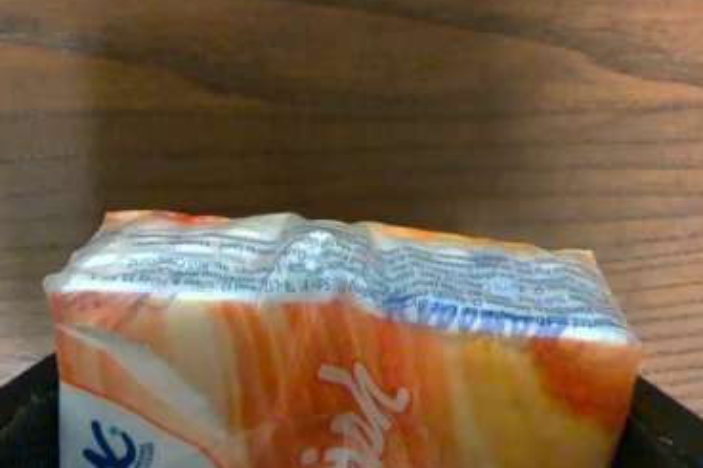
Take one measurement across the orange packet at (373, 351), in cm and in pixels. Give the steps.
Actual size ≈ 6.4 cm
Opposite edges: (58, 351), (639, 351)
Apparent size = 639 - 58 = 581 px
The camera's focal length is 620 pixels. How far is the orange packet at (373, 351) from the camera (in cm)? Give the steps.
Distance from the camera = focal length × actual size / apparent size = 620 × 6.4 / 581 = 6.8 cm
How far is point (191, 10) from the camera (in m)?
0.12
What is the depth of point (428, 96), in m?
0.13
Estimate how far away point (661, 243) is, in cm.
13.6
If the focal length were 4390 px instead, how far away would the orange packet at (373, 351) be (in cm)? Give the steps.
Distance from the camera = focal length × actual size / apparent size = 4390 × 6.4 / 581 = 48.4 cm
